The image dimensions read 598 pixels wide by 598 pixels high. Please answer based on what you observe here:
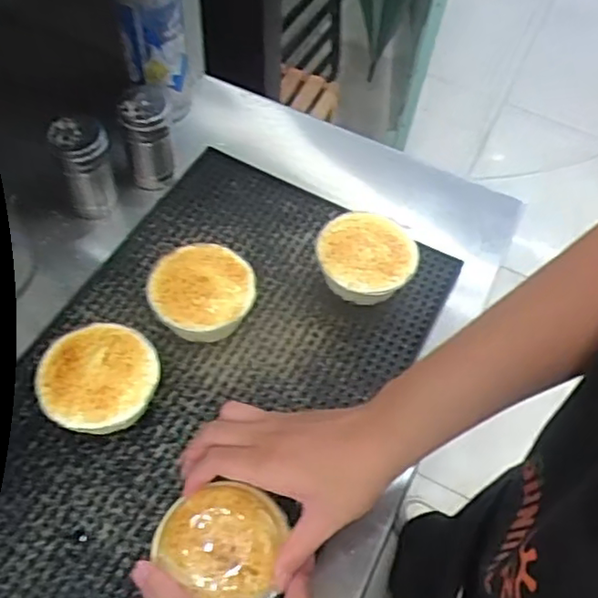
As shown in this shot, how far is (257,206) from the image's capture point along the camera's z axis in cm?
65.4

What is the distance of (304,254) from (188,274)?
132 millimetres

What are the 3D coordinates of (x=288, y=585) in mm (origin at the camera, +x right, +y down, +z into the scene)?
(-7, 181, 403)

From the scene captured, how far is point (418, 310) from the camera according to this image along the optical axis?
594 mm

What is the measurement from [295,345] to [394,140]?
1.189m

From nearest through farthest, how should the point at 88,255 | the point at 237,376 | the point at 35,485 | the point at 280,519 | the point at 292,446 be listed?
the point at 292,446, the point at 280,519, the point at 35,485, the point at 237,376, the point at 88,255

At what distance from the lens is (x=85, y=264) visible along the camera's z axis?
61.2cm

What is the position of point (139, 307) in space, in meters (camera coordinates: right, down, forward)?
(-0.146, 0.008, 0.582)

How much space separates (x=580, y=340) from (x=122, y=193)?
1.530 feet

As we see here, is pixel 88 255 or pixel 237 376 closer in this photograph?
pixel 237 376

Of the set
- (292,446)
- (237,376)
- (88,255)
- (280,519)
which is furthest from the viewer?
(88,255)

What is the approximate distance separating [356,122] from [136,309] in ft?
4.755

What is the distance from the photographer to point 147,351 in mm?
499

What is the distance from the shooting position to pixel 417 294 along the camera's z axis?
603 mm

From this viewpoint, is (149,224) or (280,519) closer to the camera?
(280,519)

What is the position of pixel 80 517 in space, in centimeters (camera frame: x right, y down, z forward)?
(-16.6, 16.6, 48.3)

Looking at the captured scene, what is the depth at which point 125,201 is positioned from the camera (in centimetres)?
65.4

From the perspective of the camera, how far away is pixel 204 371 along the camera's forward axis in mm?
553

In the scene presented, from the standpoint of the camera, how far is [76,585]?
0.458 m

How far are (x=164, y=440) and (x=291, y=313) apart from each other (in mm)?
162

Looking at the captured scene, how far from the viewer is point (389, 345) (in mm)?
573
